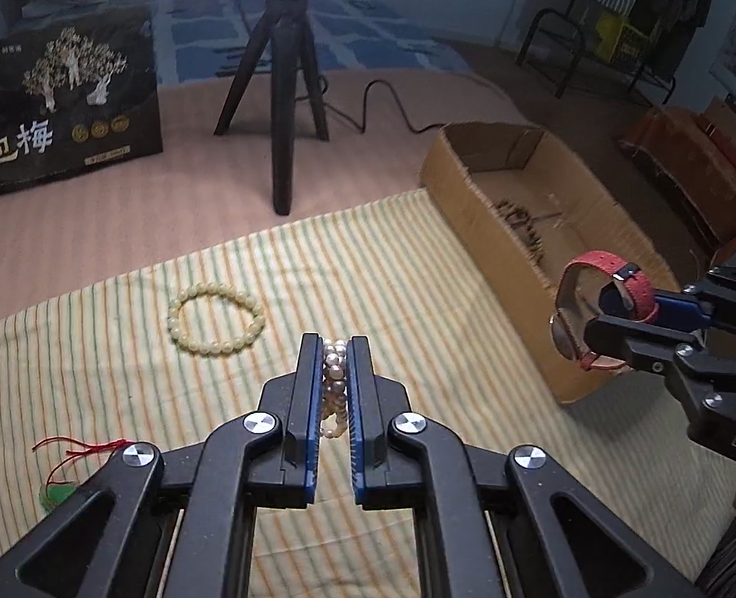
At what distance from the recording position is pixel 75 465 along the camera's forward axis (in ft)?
0.540

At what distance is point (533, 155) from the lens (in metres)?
0.399

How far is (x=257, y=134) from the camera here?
35.8 centimetres

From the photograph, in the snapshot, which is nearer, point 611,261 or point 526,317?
point 611,261

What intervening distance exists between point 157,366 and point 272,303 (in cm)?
8.8

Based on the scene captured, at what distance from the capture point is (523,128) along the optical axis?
1.196 feet

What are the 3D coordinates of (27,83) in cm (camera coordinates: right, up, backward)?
(-27.5, 16.5, -18.6)

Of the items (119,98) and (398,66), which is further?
(398,66)

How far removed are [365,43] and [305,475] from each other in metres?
0.699

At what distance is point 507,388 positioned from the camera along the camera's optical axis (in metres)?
0.265

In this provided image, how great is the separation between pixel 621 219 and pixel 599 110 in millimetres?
1785

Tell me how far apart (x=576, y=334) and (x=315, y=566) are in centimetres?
17.8

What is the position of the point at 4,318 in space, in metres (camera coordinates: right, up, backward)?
(-0.259, -0.026, -0.189)

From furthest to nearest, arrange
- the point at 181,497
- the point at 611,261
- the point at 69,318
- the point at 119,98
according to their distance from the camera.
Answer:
the point at 119,98, the point at 69,318, the point at 611,261, the point at 181,497

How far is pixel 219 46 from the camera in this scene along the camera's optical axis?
0.480 m

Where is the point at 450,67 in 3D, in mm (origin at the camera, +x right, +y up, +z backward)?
(157, 403, -593)

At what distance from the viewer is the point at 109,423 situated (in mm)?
186

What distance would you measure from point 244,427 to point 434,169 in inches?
11.78

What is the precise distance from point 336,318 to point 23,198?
30.8 cm

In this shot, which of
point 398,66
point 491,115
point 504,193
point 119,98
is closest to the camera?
point 119,98

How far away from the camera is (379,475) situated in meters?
0.075

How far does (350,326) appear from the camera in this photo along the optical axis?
0.263 meters

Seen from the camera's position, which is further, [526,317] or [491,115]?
[491,115]
